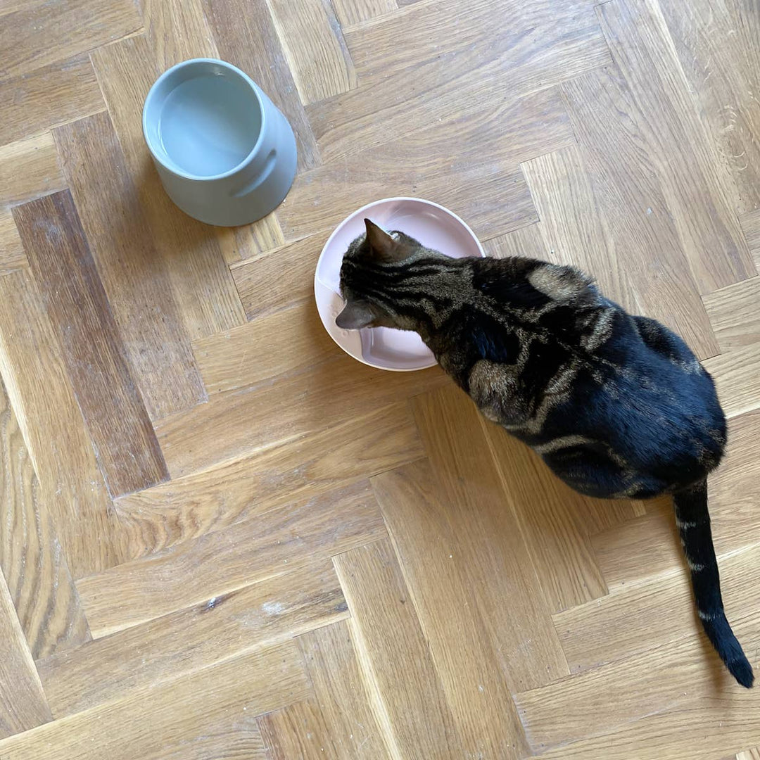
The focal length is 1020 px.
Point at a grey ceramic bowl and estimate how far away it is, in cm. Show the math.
Position in the image: (219, 143)
Edge pixels: (172, 67), (264, 216)
Size in pixels = √((264 − 172)² + (216 − 67)²) = 175 px
Real size ≈ 19.2 cm
Depth = focal length × real size ÷ size in pixels = 1020 × 19.2 ÷ 175 = 111.9 cm
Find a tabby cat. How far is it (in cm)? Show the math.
Position in the image: (564, 383)
Edge pixels: (366, 219), (750, 668)
Size in pixels = √((750 − 366)² + (668 − 219)²) = 591 px
Real size ≈ 58.6 cm
Depth = focal length × real size ÷ size in pixels = 1020 × 58.6 ÷ 591 = 101.1 cm
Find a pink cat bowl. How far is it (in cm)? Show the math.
Position in the image: (420, 229)
Edge pixels: (353, 357), (420, 199)
Size in pixels = √((420 − 353)² + (357 − 199)²) = 172 px
Real size ≈ 19.1 cm
Depth = focal length × real size ÷ size in pixels = 1020 × 19.1 ÷ 172 = 113.3 cm
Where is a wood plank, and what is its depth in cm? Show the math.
Position in the image: (192, 639)
Edge pixels: (46, 692), (338, 587)
Size in pixels = √((338 − 46)² + (692 − 587)²) = 310 px
Real size ≈ 34.7 cm
Depth = focal length × real size ÷ size in pixels = 1020 × 34.7 ÷ 310 = 114.2 cm
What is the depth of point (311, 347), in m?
1.15
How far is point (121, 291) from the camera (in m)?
1.16
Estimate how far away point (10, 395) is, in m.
1.15
